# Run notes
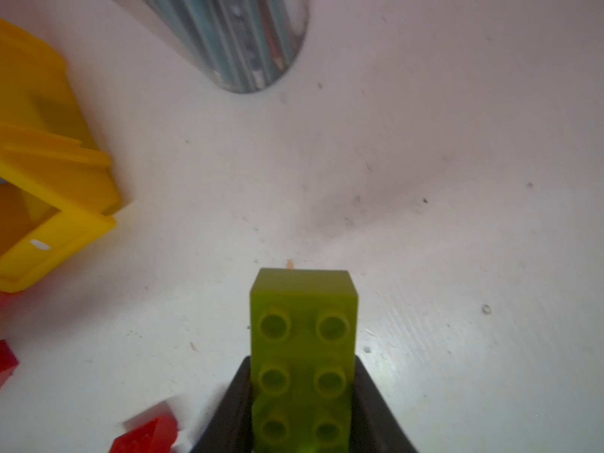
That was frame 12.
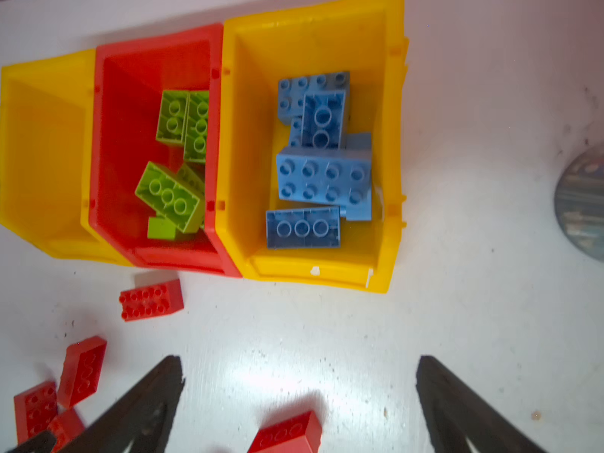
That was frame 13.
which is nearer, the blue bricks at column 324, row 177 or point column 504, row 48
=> The blue bricks at column 324, row 177
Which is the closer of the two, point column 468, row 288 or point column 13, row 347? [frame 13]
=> Point column 468, row 288
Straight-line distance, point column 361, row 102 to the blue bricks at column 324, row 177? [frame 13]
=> 0.097 m
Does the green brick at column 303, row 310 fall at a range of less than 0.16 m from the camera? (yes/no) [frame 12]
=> Yes
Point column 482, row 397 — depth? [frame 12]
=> 0.165 m
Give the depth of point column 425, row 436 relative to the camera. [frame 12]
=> 0.175 m
